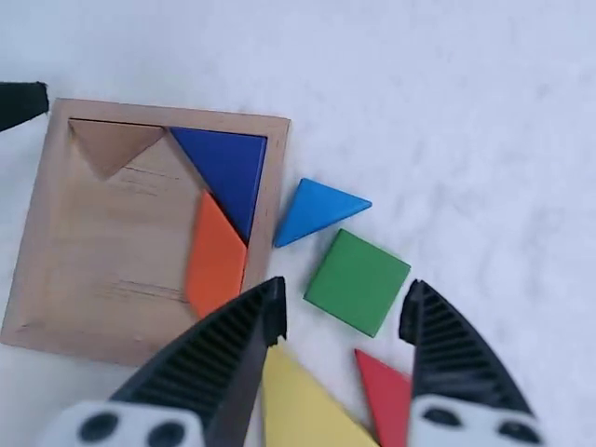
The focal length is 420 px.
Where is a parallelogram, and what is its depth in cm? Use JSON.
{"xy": [216, 256], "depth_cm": 19.0}
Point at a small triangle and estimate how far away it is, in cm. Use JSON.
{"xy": [317, 212], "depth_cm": 18.9}
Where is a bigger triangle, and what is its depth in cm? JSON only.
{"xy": [224, 168], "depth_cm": 19.4}
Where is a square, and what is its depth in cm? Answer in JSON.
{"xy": [358, 280], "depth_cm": 18.3}
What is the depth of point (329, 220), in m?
0.19
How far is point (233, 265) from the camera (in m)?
0.19
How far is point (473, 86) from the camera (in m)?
0.20
